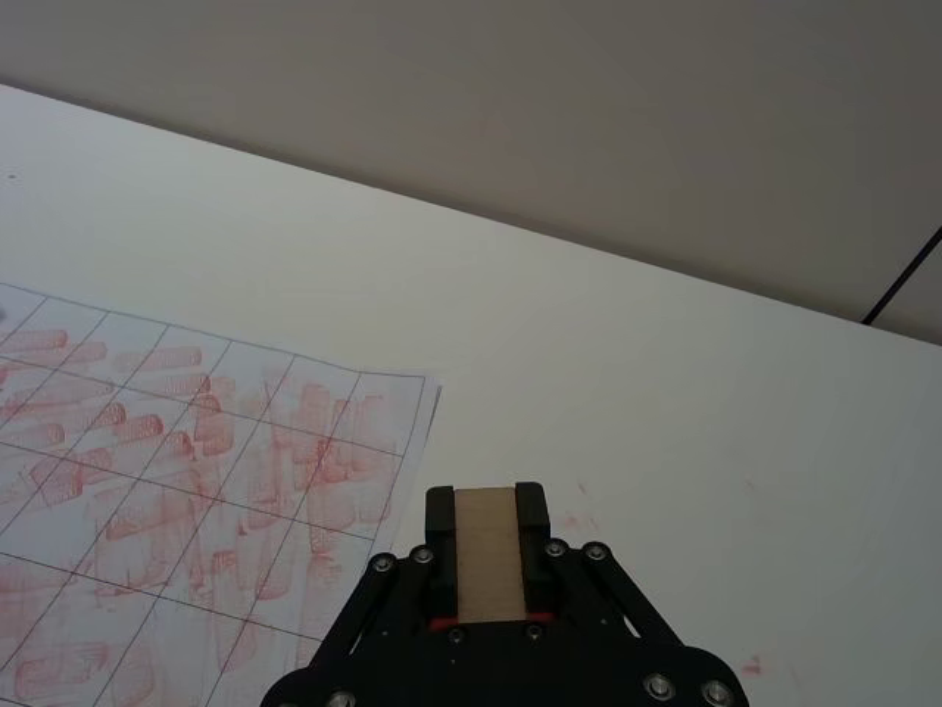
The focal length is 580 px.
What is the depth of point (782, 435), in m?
0.274
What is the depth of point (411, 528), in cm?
22.8
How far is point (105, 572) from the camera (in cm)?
20.5
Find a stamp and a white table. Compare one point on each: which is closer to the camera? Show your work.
Stamp: pixel (486, 550), depth ≈ 15.0 cm
White table: pixel (663, 399), depth ≈ 28.1 cm
Comparison: 15.0 < 28.1
Closer to the camera: stamp
